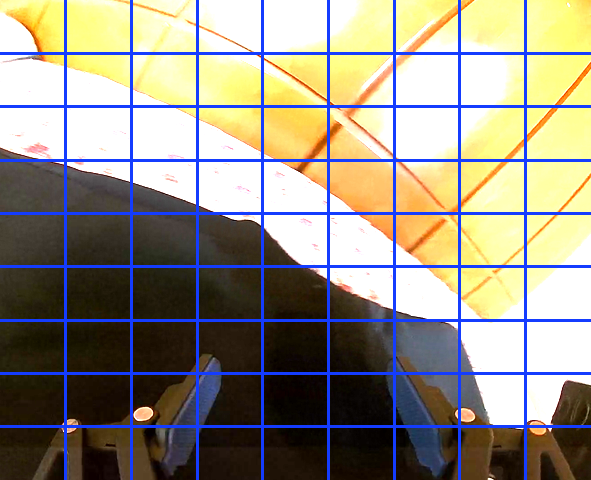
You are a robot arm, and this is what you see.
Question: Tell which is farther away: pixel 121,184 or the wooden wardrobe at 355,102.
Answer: wooden wardrobe at 355,102

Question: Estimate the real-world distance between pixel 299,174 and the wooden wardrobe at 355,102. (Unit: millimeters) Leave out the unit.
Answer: 193

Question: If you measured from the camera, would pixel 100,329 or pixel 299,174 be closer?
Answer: pixel 100,329

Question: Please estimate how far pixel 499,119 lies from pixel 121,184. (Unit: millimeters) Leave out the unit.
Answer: 776

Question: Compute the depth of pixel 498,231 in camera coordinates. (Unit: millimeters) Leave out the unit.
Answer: 726

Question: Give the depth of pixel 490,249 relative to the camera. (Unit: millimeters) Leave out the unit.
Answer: 771

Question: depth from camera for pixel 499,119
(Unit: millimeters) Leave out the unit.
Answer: 515

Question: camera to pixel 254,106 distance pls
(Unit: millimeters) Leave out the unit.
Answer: 504

